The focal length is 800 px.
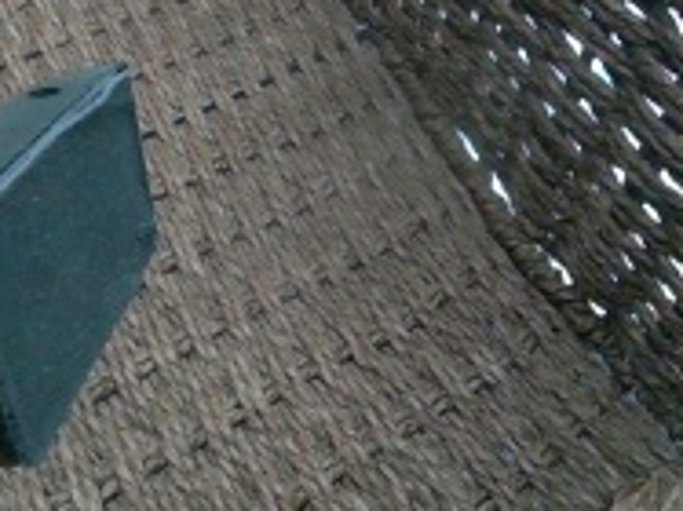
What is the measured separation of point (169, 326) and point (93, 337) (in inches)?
5.58

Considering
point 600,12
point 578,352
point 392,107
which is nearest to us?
point 600,12

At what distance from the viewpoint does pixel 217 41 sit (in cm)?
28.6

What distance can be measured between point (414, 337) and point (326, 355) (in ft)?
0.085

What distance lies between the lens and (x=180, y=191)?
0.838ft

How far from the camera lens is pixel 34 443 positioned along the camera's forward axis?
0.270ft

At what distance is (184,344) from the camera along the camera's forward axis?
0.758 ft

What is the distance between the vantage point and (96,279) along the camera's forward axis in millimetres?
93

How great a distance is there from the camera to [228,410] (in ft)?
0.729

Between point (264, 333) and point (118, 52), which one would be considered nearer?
point (264, 333)

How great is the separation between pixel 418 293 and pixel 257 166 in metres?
0.068

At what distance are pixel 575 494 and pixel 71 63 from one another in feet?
0.703

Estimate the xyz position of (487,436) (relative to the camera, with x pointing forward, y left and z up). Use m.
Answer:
(0.220, -0.041, -0.049)

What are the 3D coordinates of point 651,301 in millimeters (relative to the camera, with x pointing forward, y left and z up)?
(201, -81, -12)

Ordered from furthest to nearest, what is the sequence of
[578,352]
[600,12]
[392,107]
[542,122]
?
[392,107] → [578,352] → [542,122] → [600,12]

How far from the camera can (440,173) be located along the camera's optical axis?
0.853 feet

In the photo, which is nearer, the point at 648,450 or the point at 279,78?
the point at 648,450

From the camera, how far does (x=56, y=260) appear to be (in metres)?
0.085

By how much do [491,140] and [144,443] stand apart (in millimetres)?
130

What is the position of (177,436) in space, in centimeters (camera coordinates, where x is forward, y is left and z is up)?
(21.8, 4.2, -4.7)

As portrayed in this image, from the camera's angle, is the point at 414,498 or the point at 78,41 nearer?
the point at 414,498

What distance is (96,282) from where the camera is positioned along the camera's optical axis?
0.306 feet

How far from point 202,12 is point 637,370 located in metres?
0.196
